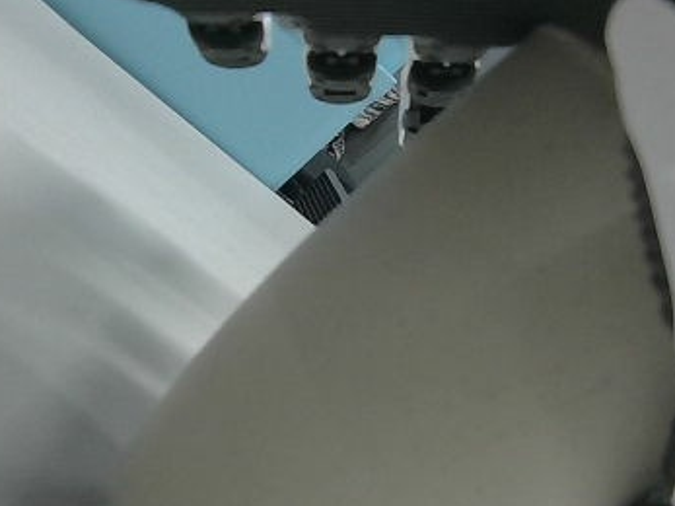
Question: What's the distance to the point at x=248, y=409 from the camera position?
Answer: Close to 12.7 centimetres.

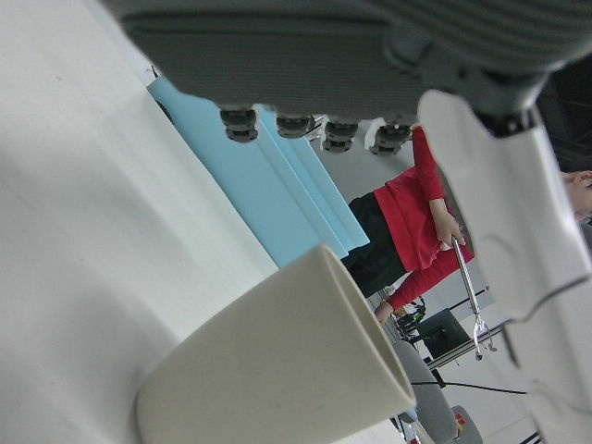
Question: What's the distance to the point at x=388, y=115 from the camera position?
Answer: Close to 9.2 centimetres.

